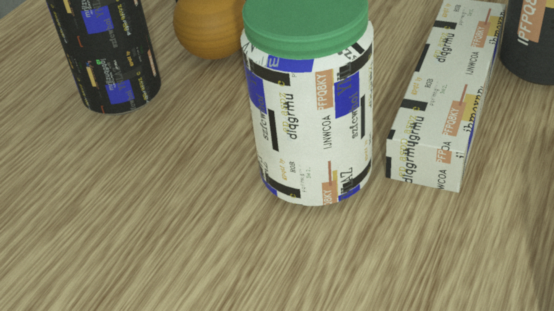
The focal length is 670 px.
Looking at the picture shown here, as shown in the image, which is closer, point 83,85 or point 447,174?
point 447,174

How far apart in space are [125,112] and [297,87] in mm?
205

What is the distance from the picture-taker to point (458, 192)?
44.4cm

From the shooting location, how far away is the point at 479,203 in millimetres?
437

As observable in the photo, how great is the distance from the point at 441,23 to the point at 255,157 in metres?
0.182

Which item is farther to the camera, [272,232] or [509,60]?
[509,60]

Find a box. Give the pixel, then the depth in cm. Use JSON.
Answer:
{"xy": [446, 96], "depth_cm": 46.1}

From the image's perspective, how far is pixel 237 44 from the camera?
0.560 meters

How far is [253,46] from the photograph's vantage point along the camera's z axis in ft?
1.254

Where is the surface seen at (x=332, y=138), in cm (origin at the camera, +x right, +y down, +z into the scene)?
(3.3, -1.0, 40.2)

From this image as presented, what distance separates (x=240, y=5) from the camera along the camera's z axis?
552 millimetres

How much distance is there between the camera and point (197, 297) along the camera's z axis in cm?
40.2

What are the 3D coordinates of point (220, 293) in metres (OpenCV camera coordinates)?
(-0.034, 0.083, 0.403)

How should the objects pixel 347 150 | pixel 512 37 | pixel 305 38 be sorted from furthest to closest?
pixel 512 37, pixel 347 150, pixel 305 38

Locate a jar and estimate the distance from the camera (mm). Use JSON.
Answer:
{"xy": [310, 95], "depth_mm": 378}

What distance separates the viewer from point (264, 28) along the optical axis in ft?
1.200

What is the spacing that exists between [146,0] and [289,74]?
1.136 ft

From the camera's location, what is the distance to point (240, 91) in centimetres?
54.7

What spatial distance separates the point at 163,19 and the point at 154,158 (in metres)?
0.196
